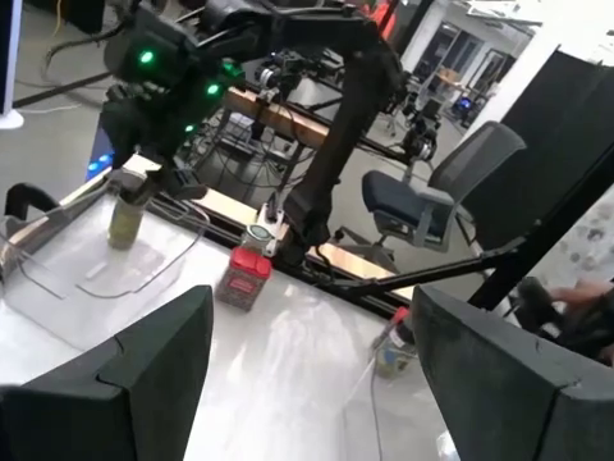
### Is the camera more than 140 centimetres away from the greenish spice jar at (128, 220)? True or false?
false

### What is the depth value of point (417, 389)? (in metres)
Estimated at 0.701 metres.

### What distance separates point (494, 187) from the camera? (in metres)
The depth is 3.791 metres.

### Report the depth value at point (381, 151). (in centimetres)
Roughly 193.8 centimetres from the viewpoint.

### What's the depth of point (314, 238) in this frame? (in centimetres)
74.1 centimetres or so.

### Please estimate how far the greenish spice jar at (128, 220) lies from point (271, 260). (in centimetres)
Best guess: 28.8 centimetres.

